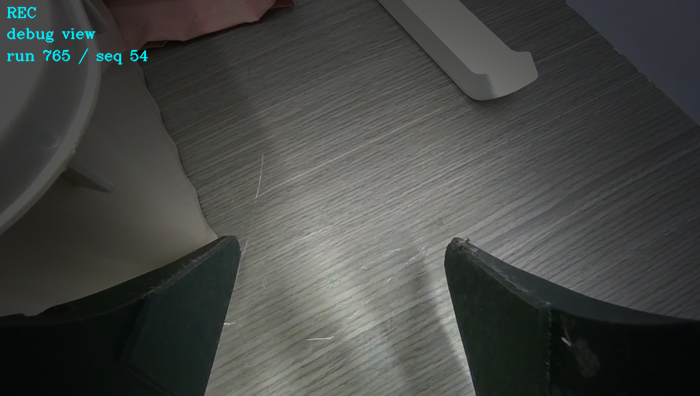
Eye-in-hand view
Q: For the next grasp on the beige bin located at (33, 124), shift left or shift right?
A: Left.
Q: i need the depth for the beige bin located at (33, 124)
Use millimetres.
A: 51 mm.
